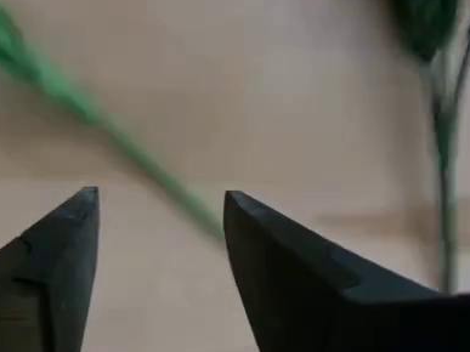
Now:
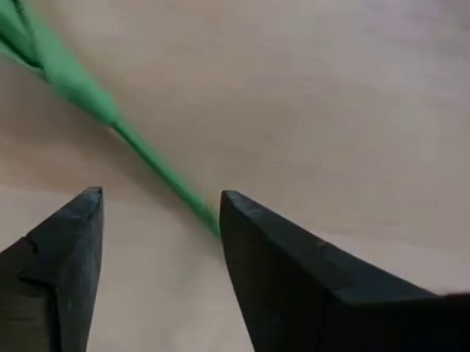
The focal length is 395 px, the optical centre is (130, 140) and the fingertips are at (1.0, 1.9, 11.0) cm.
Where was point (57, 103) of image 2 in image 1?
[49, 111]
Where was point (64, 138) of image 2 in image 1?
[58, 138]
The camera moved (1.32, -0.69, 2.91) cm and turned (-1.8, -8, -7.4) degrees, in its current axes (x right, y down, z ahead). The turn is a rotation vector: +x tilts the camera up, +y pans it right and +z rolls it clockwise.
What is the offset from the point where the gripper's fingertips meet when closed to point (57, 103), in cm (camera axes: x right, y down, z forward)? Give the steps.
Match in image 1: (49, 111)
Lens distortion: small
With the camera's turn undone = (49, 111) rotated by (1.8, 8, 7.4) degrees = (110, 93)
Parallax in x = 110 - 57 = 53 px
Pixels from centre = 110 - 130 = -20 px
Depth = (focal length * move right - pixels from centre * move ahead) / parallax = (395 * 1.32 - (-20) * 2.91) / 53 = (521.4 - (-58.2)) / 53 = 579.6 / 53 = 10.9 cm
Right of the camera = (x - centre x) * depth / focal length = (57 - 130) * 10.9 / 395 = -2.0 cm
Down from the camera = (y - centre y) * depth / focal length = (103 - 140) * 10.9 / 395 = -1.0 cm
From the fingertips = (right, down, depth) - fingertips = (-2.0, -1.0, 10.9) - (1.0, 1.9, 11.0) = (-3.0, -2.9, -0.1) cm
Between the fingers? no
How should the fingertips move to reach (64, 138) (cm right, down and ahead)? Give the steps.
Match in image 1: (58, 138)
Lens distortion: small
With the camera's turn undone = (58, 138) rotated by (1.8, 8, 7.4) degrees = (115, 120)
Parallax in x = 115 - 64 = 51 px
Pixels from centre = 115 - 130 = -15 px
Depth = (focal length * move right - pixels from centre * move ahead) / parallax = (395 * 1.32 - (-15) * 2.91) / 51 = (521.4 - (-43.65)) / 51 = 565.05 / 51 = 11.1 cm
Right of the camera = (x - centre x) * depth / focal length = (64 - 130) * 11.1 / 395 = -1.9 cm
Down from the camera = (y - centre y) * depth / focal length = (138 - 140) * 11.1 / 395 = -0.1 cm
From the fingertips = (right, down, depth) - fingertips = (-1.9, -0.1, 11.1) - (1.0, 1.9, 11.0) = (-2.9, -2.0, 0.1) cm
Between the fingers? maybe
